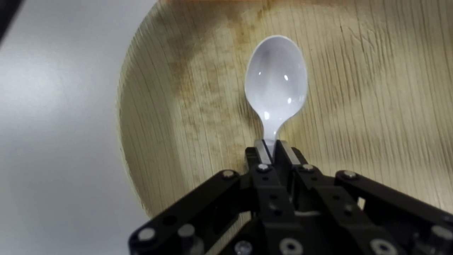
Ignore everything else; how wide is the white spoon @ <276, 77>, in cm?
That'd be about 4.1 cm.
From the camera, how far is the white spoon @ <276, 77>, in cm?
The white spoon @ <276, 77> sits about 16.7 cm away.
